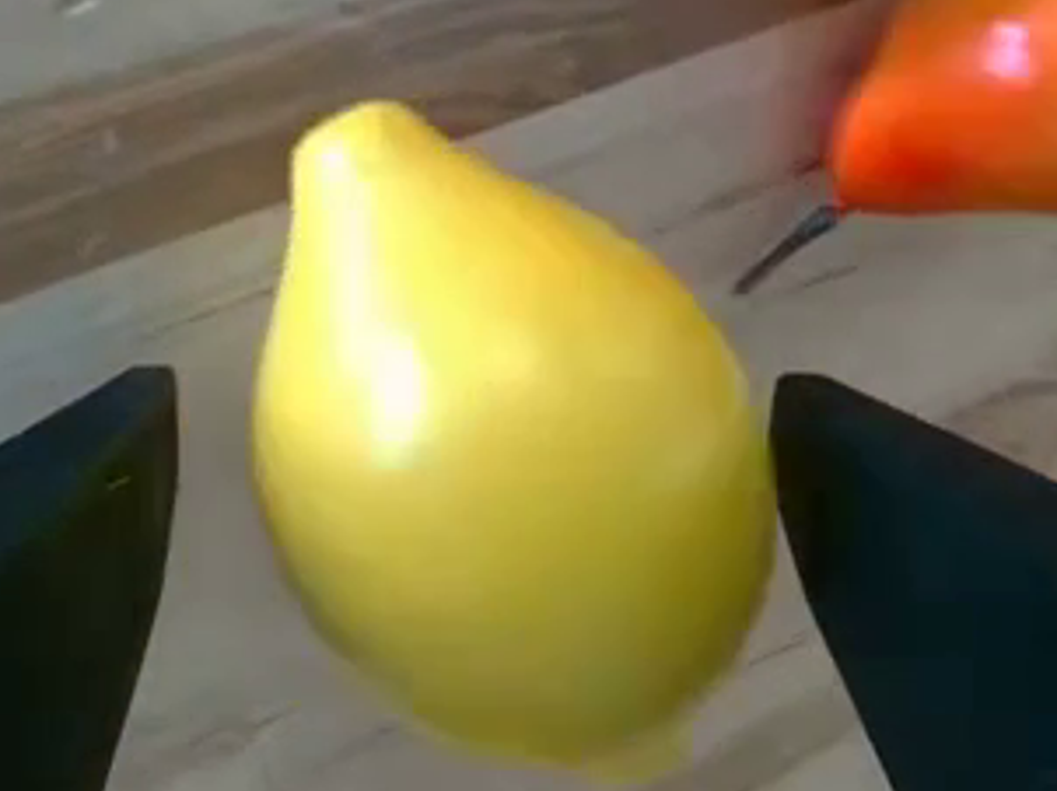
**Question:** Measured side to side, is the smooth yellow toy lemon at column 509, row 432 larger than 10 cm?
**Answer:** No.

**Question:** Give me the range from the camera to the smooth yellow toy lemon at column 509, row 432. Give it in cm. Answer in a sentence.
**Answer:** I'd say 8.4 cm.

